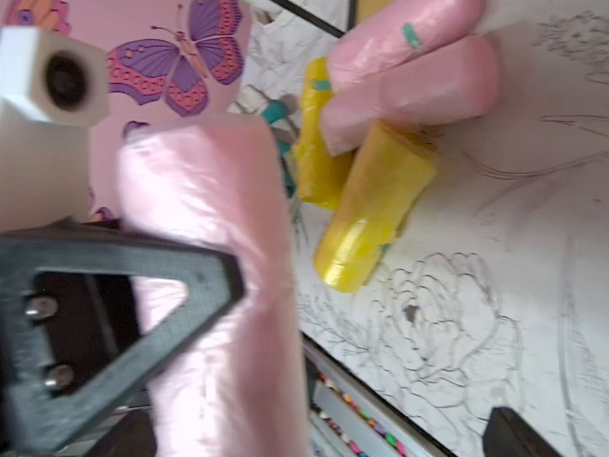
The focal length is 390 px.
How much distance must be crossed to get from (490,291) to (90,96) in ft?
0.84

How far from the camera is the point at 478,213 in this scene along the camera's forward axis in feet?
0.90

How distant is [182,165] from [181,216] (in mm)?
14

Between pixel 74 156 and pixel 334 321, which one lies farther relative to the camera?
pixel 334 321

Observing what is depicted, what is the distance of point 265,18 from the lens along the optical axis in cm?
56.8

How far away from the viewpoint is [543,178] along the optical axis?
0.792 ft

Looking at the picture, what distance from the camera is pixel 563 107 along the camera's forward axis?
23.6cm

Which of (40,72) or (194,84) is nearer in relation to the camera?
(40,72)

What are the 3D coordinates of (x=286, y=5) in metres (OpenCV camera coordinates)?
(-0.016, -0.192, 0.350)

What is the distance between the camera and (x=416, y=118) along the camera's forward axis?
0.28 m

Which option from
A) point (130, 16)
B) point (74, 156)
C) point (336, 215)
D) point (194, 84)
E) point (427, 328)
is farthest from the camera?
point (194, 84)

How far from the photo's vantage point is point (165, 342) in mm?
117

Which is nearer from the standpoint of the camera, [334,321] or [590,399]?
[590,399]

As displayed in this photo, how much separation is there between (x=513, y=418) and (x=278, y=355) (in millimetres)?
64

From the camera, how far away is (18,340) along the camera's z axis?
126 millimetres

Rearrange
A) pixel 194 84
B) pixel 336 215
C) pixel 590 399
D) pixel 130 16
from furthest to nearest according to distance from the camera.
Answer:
pixel 194 84
pixel 130 16
pixel 336 215
pixel 590 399

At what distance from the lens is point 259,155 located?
120 millimetres

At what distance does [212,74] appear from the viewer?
26.96 inches

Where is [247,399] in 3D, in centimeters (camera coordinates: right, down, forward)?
(-1.6, 4.6, 11.6)

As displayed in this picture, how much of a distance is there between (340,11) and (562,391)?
1.313 ft

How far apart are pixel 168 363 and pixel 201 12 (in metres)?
0.67

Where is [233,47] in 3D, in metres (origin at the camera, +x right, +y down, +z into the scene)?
(-0.128, -0.306, 0.696)

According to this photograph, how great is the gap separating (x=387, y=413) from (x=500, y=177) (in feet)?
0.65
